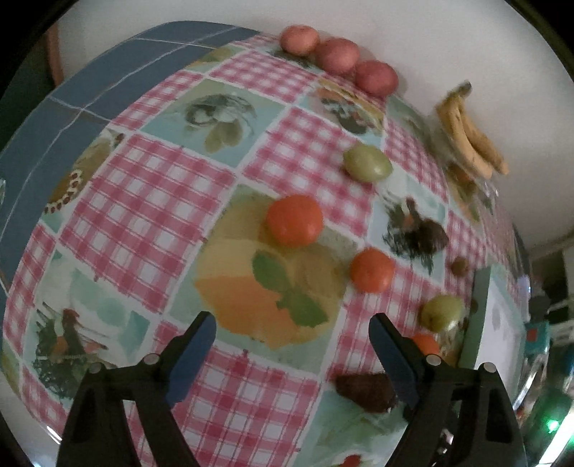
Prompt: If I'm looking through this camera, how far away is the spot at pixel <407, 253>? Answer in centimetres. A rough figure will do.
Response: 21 cm

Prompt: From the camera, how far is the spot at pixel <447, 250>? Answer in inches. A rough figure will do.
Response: 9 in

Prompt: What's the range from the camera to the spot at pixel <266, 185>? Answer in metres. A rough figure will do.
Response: 0.18 m

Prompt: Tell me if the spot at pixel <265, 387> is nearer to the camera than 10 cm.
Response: Nope

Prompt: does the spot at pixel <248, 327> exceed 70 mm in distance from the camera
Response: Yep

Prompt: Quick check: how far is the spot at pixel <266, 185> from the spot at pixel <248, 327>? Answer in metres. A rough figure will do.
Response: 0.11 m

